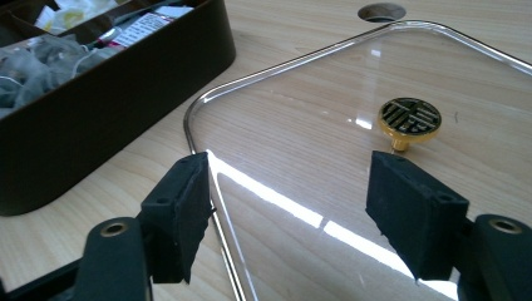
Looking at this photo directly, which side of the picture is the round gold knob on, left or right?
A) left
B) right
B) right
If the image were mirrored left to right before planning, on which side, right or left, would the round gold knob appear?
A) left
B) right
A) left
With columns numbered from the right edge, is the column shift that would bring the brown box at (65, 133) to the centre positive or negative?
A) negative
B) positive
A) negative
